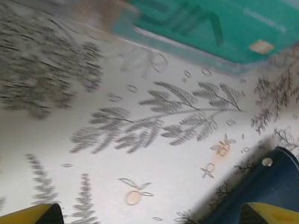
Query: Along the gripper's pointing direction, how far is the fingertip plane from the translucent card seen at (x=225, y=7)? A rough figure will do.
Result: The fingertips would draw level with the translucent card seen at (x=225, y=7) after a forward move of 2 inches.
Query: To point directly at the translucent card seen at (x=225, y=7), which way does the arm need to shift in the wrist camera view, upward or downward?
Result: In the gripper's camera frame, the direction toward the translucent card seen at (x=225, y=7) is up.
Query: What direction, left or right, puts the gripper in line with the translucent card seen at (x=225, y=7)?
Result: Relative to my fingers, the translucent card seen at (x=225, y=7) is on my right.
